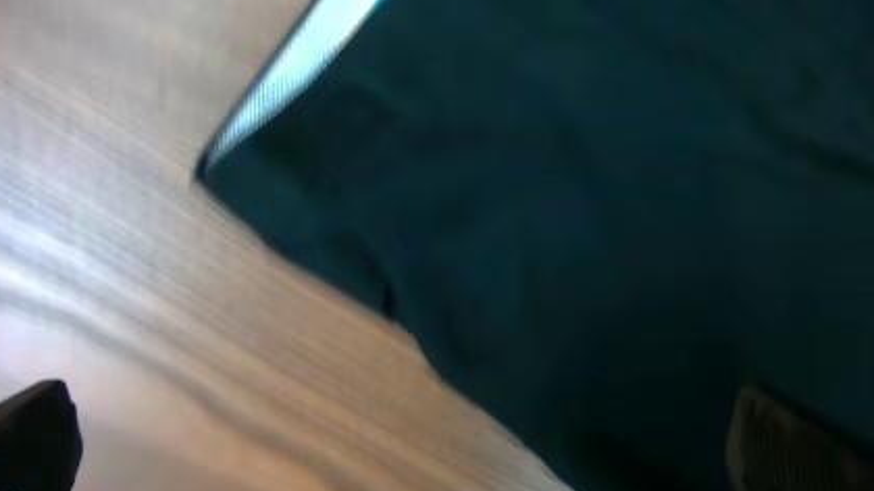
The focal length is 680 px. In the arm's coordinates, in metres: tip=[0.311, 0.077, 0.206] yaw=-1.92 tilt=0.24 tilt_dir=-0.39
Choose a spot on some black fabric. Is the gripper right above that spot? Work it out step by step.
Black fabric: at (669, 157)
Going straight down, the gripper lands at: (402, 145)
Gap right in the picture ≈ 0.124 m
Gap up in the picture ≈ -0.004 m
Picture right, in the arm's axes = (cos(yaw), sin(yaw)) = (cos(-1.92), sin(-1.92)) = (-0.342, -0.940)
Picture up, in the arm's axes = (-sin(yaw), cos(yaw)) = (0.940, -0.342)
Move = gap right × picture right + gap up × picture up = 0.124 × (-0.342, -0.940) + (-0.004) × (0.940, -0.342) = (-0.046, -0.115) m
New position = tip + move = (0.311, 0.077) + (-0.046, -0.115) = (0.265, -0.038) m
Distance to move = √((-0.046)² + (-0.115)²) = 0.124 m
Lined up (within 0.02 m)? 0.124 ≥ 0.02, so no
